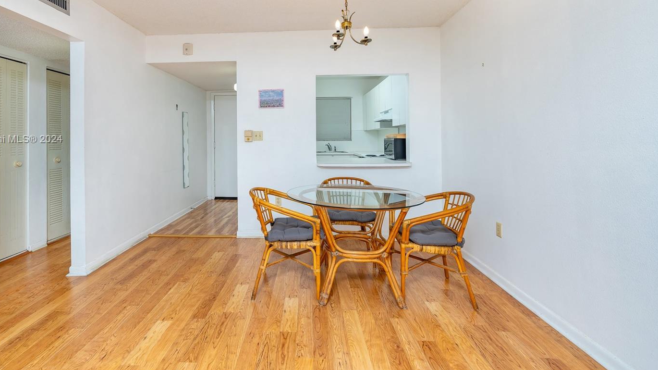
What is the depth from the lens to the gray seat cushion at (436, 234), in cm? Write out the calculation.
Edges: (409, 233), (456, 234)
Actual span across the line of sight ≈ 34.7 cm
Apparent span = √((456 - 409)² + (234 - 233)²) = 47 px
Focal length ≈ 320 px
Depth = focal length × actual span / apparent span = 320 × 34.7 / 47 = 236.3 cm
